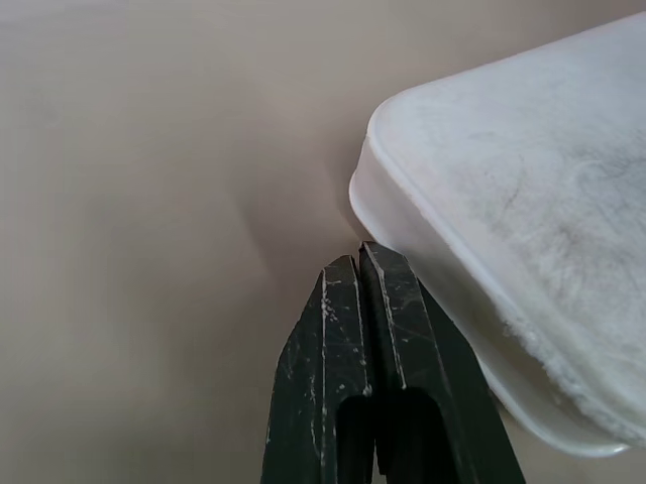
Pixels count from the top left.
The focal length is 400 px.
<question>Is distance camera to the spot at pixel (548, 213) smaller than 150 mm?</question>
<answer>Yep.</answer>
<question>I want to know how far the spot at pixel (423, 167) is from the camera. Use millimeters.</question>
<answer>About 88 mm from the camera.</answer>
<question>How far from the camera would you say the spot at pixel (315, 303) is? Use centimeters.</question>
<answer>Roughly 7.1 cm.</answer>
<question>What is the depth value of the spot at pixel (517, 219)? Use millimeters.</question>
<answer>It's 80 mm away.</answer>
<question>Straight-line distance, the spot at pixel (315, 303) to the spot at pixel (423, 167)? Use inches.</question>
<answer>~1.6 in</answer>
